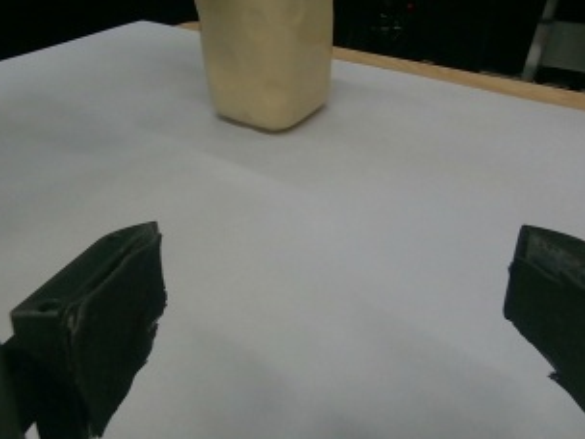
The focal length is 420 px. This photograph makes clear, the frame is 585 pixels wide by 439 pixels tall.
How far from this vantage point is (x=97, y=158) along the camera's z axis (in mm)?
309

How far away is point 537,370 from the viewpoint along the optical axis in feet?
0.55

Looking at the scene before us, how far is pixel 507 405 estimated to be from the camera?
15.7 cm

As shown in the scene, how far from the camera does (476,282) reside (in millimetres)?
206

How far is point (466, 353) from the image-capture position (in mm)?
175

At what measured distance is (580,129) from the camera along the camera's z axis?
324 mm

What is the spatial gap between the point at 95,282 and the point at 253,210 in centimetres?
19.0

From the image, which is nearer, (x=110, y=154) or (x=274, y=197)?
(x=274, y=197)

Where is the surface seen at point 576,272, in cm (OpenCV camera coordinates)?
(5.0, 0.9, 7.3)

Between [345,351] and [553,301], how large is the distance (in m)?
0.11

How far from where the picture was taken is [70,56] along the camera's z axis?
0.50 meters

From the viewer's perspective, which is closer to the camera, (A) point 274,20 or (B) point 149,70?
(A) point 274,20

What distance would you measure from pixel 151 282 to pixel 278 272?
0.440 feet

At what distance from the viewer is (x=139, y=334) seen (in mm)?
79

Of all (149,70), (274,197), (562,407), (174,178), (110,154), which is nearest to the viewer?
(562,407)

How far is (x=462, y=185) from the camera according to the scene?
10.63 inches

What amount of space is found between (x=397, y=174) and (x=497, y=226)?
7.3cm

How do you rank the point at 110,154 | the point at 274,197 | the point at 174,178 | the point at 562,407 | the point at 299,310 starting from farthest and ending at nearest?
the point at 110,154, the point at 174,178, the point at 274,197, the point at 299,310, the point at 562,407

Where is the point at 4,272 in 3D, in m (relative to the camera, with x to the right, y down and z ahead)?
(-0.153, 0.028, 0.220)

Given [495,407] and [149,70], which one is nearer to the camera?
[495,407]

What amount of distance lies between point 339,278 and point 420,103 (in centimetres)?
22.8

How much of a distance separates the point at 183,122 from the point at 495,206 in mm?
248

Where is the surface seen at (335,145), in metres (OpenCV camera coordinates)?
(0.033, -0.056, 0.315)
